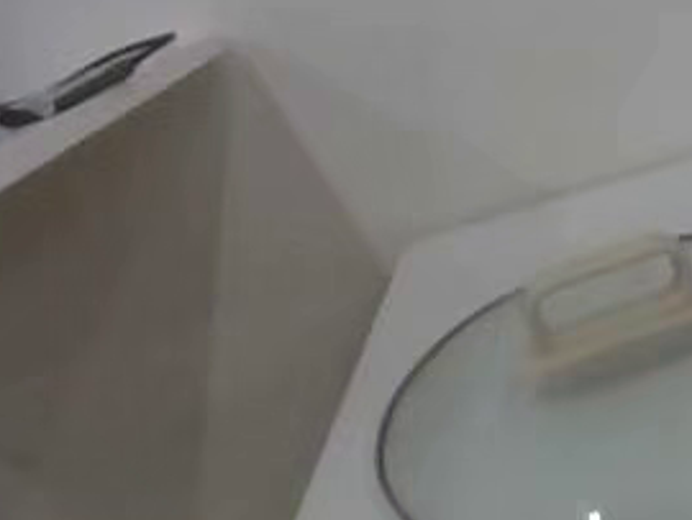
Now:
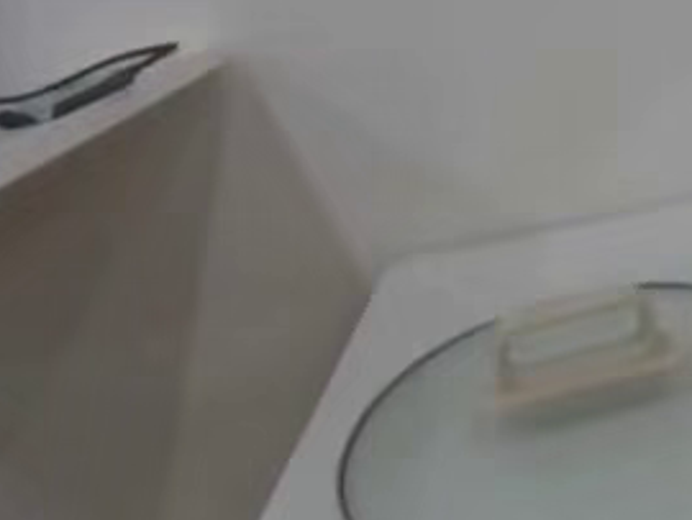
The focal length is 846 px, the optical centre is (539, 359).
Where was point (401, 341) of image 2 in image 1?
[426, 318]
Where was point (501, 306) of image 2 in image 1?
[525, 274]
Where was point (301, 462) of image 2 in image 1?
[336, 445]
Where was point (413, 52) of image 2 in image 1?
[414, 23]
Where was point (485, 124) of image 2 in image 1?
[493, 91]
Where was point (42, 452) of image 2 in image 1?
[74, 464]
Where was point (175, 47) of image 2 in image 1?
[173, 37]
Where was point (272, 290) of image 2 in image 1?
[290, 281]
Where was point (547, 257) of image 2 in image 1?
[567, 222]
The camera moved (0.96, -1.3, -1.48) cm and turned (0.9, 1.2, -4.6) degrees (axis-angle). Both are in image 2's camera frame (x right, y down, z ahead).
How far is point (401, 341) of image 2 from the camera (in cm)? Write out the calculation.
In image 1: (426, 318)
Lens distortion: small
With the camera's turn undone = (426, 318) rotated by (-0.9, -1.2, 4.6) degrees = (411, 322)
Shift in y = 322 - 341 = -19 px
Pixels from centre = 322 - 359 = -37 px
Depth = (focal length * move down - pixels from centre * move ahead) / shift = (846 * (-1.3) - (-37) * (-1.48)) / (-19) = (-1099.8 - 54.76) / (-19) = -1154.56 / (-19) = 60.8 cm
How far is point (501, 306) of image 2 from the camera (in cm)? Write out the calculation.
In image 1: (525, 274)
Lens distortion: small
With the camera's turn undone = (525, 274) rotated by (-0.9, -1.2, 4.6) degrees = (514, 286)
Shift in y = 286 - 306 = -20 px
Pixels from centre = 286 - 359 = -73 px
Depth = (focal length * move down - pixels from centre * move ahead) / shift = (846 * (-1.3) - (-73) * (-1.48)) / (-20) = (-1099.8 - 108.04) / (-20) = -1207.84 / (-20) = 60.4 cm
